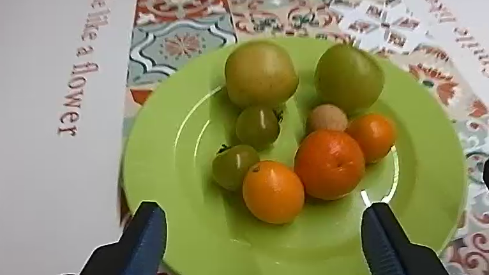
To grasp the orange near [330, 158], the gripper must open about 38 mm.
